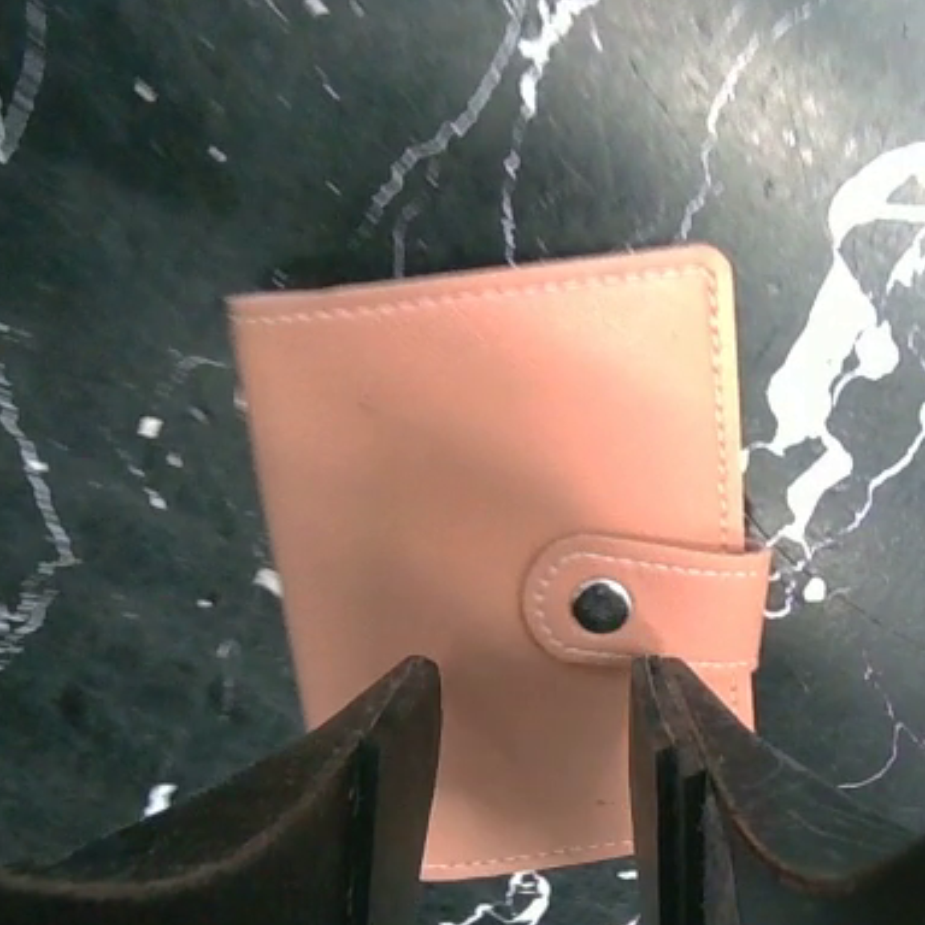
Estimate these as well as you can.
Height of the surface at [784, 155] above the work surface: 0.0 cm
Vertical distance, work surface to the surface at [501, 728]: 2.1 cm
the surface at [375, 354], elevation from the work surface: 1.9 cm
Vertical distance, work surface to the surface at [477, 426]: 1.9 cm
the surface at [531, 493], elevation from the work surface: 1.9 cm
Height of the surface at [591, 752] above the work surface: 2.0 cm
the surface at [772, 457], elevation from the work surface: 0.0 cm
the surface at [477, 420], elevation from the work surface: 1.9 cm
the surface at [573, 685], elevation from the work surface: 2.0 cm
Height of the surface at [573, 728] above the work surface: 2.0 cm
